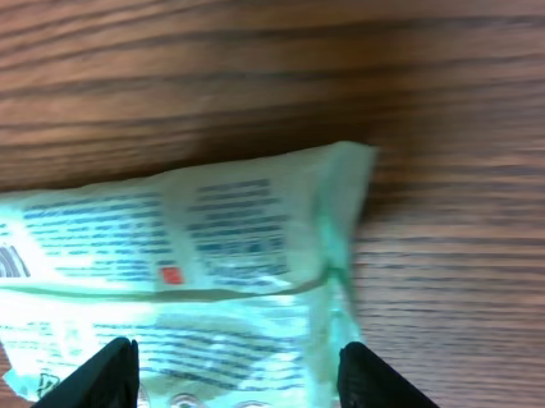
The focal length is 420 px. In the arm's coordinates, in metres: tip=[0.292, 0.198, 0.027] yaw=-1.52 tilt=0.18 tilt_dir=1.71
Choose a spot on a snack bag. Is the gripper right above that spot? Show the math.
Snack bag: at (187, 260)
Spot straight below the gripper: (254, 310)
Gap right in the picture ≈ -0.018 m
Gap up in the picture ≈ 0.012 m
Picture right, in the arm's axes = (cos(yaw), sin(yaw)) = (cos(-1.52), sin(-1.52)) = (0.051, -0.999)
Picture up, in the arm's axes = (-sin(yaw), cos(yaw)) = (0.999, 0.051)
Move = gap right × picture right + gap up × picture up = -0.018 × (0.051, -0.999) + 0.012 × (0.999, 0.051) = (0.011, 0.019) m
New position = tip + move = (0.292, 0.198) + (0.011, 0.019) = (0.303, 0.217) m
Length of the move = √(0.011² + 0.019²) = 0.022 m
Lined up (within 0.02 m)? 0.022 ≥ 0.02, so no
